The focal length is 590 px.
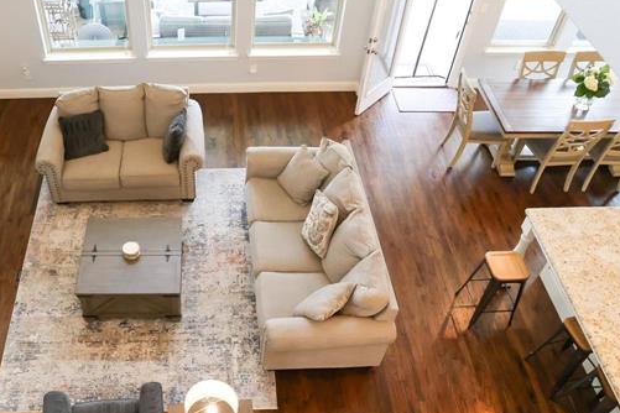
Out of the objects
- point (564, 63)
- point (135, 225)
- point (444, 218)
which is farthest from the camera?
point (564, 63)

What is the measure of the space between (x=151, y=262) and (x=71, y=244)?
1063 millimetres

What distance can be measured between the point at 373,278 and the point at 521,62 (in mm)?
3973

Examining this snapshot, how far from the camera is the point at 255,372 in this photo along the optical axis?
4.45 meters

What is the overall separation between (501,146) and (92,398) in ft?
15.6

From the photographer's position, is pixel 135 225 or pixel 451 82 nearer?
pixel 135 225

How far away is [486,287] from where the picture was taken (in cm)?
503

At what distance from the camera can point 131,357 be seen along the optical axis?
440 cm

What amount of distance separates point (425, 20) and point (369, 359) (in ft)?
14.3

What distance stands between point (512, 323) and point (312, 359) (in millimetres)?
1832

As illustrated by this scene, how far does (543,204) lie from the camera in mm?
6355

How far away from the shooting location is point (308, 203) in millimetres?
5274

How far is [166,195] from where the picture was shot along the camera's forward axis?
5.66 meters

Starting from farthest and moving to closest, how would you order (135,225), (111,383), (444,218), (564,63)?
(564,63), (444,218), (135,225), (111,383)

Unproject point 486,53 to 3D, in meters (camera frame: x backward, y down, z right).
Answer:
(-7.54, -1.75, 1.98)

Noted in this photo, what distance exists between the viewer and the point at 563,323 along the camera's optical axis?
4.56m

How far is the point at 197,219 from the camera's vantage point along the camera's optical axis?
560cm

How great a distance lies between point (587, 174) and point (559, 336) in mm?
2561

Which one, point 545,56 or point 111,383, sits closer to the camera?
point 111,383

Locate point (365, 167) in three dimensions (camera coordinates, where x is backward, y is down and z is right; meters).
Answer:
(-6.50, -0.39, 0.54)

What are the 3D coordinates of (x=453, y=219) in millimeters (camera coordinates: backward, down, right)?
(-6027, 146, 1323)

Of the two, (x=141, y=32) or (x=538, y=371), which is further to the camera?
(x=141, y=32)

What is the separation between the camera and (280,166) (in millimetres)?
5472
